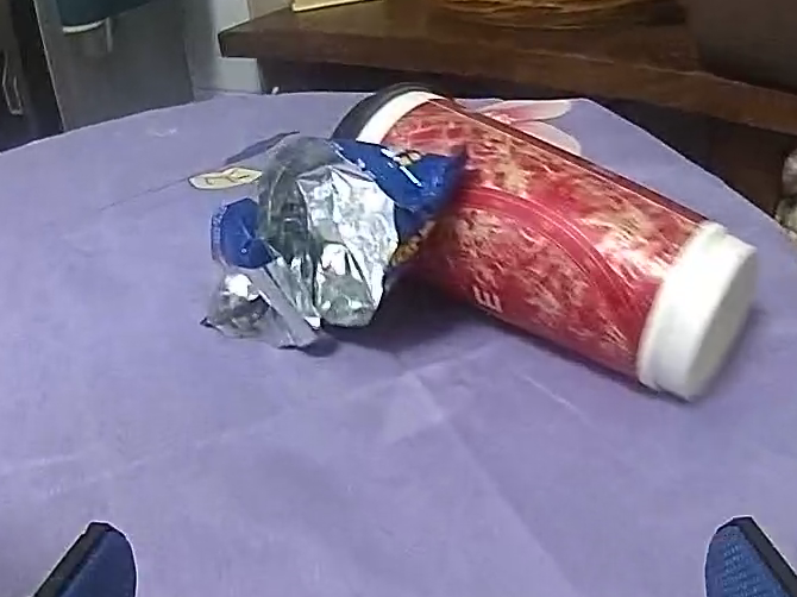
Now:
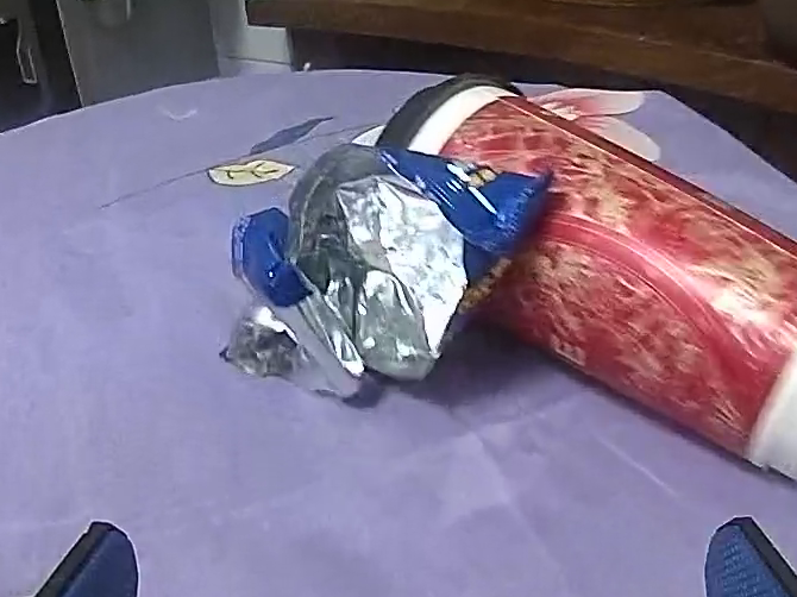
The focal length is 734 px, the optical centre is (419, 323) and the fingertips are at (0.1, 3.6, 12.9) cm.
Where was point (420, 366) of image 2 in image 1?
[365, 315]
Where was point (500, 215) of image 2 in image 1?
[423, 186]
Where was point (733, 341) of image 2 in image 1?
[614, 276]
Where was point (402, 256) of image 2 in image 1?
[351, 229]
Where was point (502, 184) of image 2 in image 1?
[426, 163]
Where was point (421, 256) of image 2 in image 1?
[367, 229]
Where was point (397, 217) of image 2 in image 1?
[346, 197]
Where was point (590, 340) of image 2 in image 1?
[503, 287]
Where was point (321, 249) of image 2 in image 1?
[286, 231]
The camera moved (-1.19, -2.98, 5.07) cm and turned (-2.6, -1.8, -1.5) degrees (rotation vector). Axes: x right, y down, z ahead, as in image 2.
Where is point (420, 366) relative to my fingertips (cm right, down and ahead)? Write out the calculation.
In image 1: (365, 315)
Lens distortion: small
With the camera's turn undone = (365, 315) rotated by (2.6, 1.8, 1.5) degrees = (389, 281)
Disparity in y = 281 - 366 = -85 px
Pixels from centre = 281 - 323 = -42 px
Depth = (focal length · move down - pixels from centre · move ahead) / disparity = (734 · (-2.98) - (-42) · 5.07) / (-85) = (-2187.32 - (-212.94)) / (-85) = -1974.38 / (-85) = 23.2 cm
Right of the camera = (x - centre x) · depth / focal length = (420 - 419) · 23.2 / 734 = 0.0 cm
Down from the camera = (y - centre y) · depth / focal length = (366 - 323) · 23.2 / 734 = 1.4 cm
From the fingertips = (right, down, depth) - fingertips = (0.0, 1.4, 23.2) - (0.1, 3.6, 12.9) = (-0.1, -2.2, 10.3) cm
Is that point where the fingertips would close? no
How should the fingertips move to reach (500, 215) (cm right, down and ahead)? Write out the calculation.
In image 1: (423, 186)
Lens distortion: small
With the camera's turn undone = (423, 186) rotated by (2.6, 1.8, 1.5) degrees = (450, 152)
Disparity in y = 152 - 215 = -63 px
Pixels from centre = 152 - 323 = -171 px
Depth = (focal length · move down - pixels from centre · move ahead) / disparity = (734 · (-2.98) - (-171) · 5.07) / (-63) = (-2187.32 - (-866.97)) / (-63) = -1320.35 / (-63) = 21.0 cm
Right of the camera = (x - centre x) · depth / focal length = (500 - 419) · 21.0 / 734 = 2.3 cm
Down from the camera = (y - centre y) · depth / focal length = (215 - 323) · 21.0 / 734 = -3.1 cm
From the fingertips = (right, down, depth) - fingertips = (2.3, -3.1, 21.0) - (0.1, 3.6, 12.9) = (2.2, -6.7, 8.1) cm
Is that point where the fingertips would close? no
